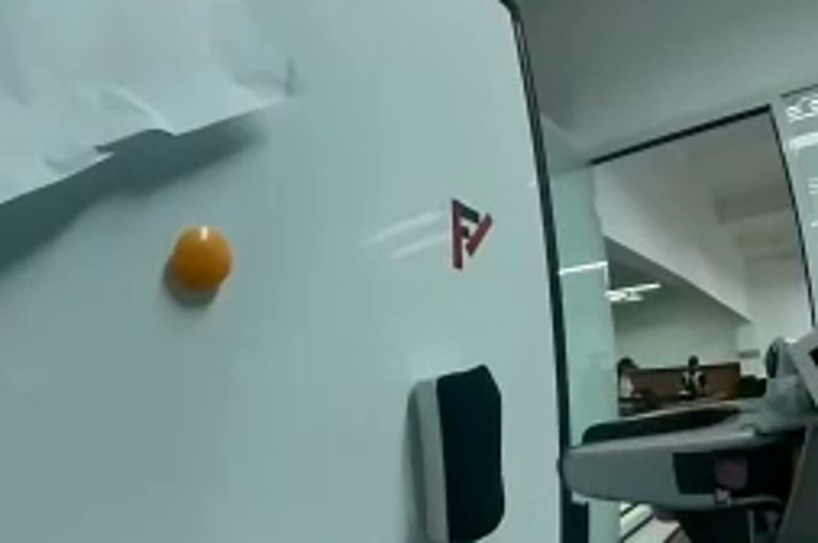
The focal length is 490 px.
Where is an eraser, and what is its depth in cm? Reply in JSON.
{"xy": [457, 454], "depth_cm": 30.0}
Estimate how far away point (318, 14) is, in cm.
30.4
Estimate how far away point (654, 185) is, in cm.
236.8
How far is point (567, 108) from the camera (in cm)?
244.0
